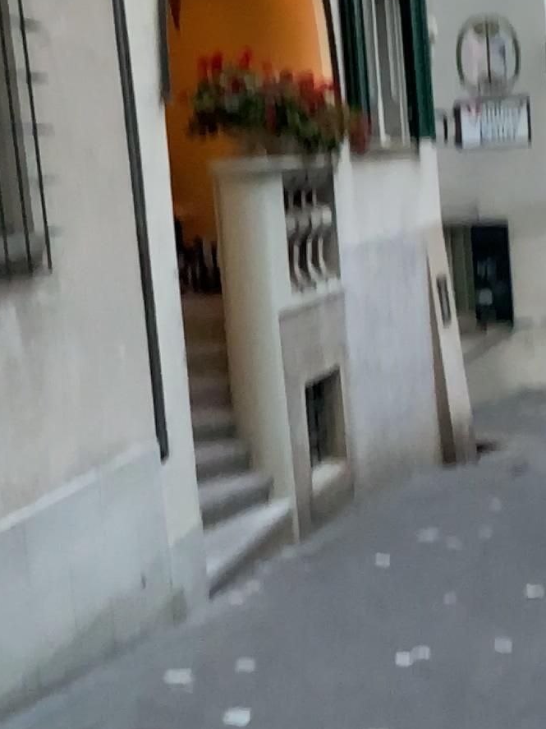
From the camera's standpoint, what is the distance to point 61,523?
508 cm

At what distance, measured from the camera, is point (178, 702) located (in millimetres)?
4765

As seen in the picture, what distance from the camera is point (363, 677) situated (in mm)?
4947

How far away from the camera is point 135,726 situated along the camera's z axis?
4522 millimetres

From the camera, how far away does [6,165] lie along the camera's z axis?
484 cm

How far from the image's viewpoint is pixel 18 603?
4.76m
